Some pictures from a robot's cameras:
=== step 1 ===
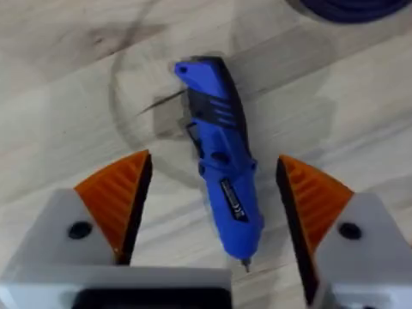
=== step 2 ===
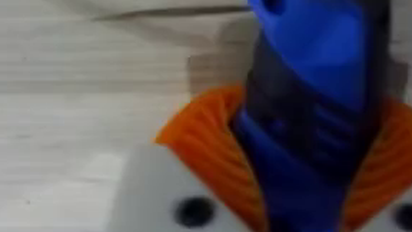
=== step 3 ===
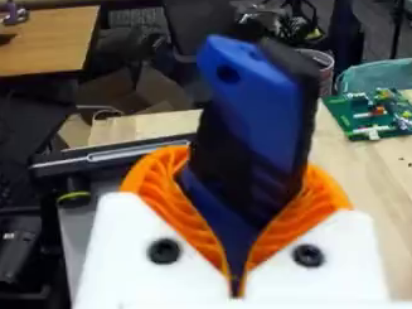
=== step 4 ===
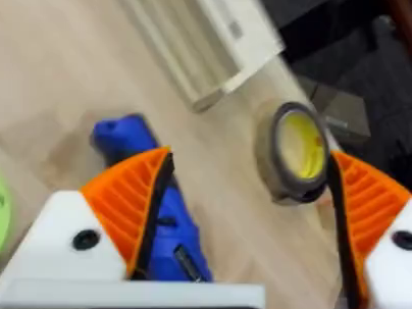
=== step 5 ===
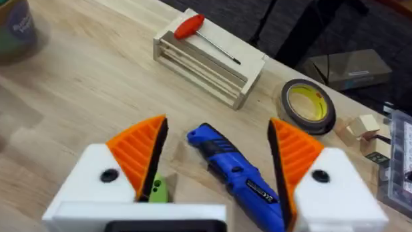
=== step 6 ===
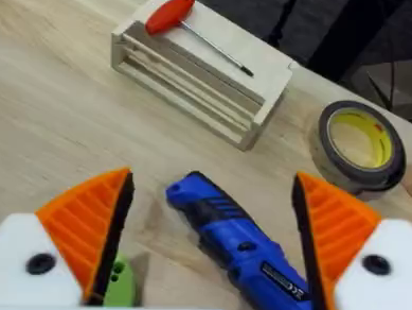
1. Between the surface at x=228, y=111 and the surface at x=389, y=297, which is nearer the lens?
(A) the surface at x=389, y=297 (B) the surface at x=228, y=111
A
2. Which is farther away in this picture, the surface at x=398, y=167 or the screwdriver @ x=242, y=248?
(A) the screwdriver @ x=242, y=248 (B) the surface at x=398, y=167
B
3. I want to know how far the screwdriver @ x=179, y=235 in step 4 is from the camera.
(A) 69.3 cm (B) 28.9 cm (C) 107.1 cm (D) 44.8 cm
B
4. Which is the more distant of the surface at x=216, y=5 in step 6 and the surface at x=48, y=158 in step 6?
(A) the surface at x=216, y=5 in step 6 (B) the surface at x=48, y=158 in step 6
A
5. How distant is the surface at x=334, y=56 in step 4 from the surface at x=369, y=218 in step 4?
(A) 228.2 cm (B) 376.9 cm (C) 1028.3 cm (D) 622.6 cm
A
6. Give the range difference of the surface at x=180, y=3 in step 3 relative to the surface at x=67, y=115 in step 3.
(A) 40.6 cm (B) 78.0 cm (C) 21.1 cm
B
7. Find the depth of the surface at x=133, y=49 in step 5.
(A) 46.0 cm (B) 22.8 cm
A
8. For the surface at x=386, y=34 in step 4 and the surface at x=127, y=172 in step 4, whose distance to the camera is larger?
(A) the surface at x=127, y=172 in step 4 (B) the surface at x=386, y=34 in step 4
B
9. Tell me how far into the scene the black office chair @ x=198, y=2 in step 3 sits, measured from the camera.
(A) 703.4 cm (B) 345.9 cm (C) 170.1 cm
C
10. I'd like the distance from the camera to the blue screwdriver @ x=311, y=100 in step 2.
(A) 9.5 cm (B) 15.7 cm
B
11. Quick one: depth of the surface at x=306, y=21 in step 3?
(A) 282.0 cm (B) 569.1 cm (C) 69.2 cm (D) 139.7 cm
A
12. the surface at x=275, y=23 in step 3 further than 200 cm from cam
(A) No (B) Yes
B
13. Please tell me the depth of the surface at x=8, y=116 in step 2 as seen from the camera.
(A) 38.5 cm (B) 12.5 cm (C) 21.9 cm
C
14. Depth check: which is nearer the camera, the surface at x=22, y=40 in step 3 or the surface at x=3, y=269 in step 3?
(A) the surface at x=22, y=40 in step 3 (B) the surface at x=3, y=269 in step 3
B
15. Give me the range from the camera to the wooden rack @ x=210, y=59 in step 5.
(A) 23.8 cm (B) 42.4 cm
B
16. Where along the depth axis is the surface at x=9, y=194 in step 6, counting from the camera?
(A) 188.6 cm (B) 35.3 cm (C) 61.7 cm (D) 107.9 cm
B
